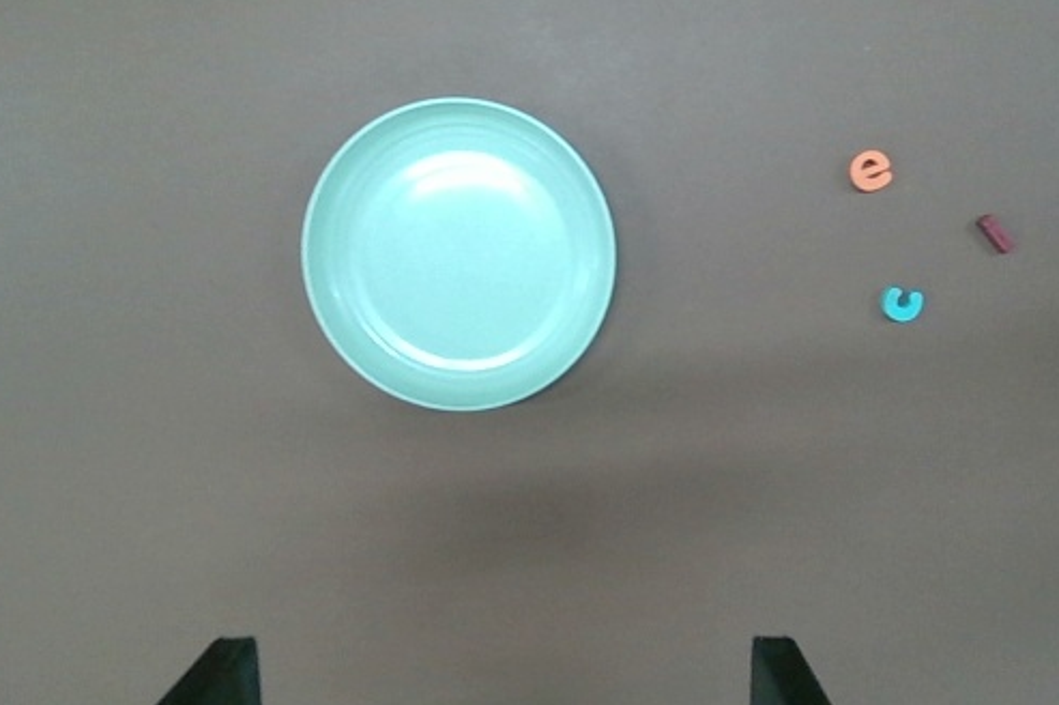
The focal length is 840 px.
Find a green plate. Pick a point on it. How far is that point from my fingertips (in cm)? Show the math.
Where the fingertips would meet: at (508, 655), depth: about 16.4 cm
Green plate: at (456, 235), depth: about 54.1 cm
Forward = object depth - fingertip depth = 54.1 - 16.4 = 37.7 cm
Right of the fingertips: about -5.7 cm
Down from the fingertips: about -13.0 cm
Straight-line distance = sqrt(forward^2 + right^2 + down^2) = sqrt(37.7^2 + (-5.7)^2 + (-13.0)^2) = 40.3 cm
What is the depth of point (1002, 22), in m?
0.522
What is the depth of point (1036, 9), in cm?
52.1
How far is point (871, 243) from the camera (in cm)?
54.5
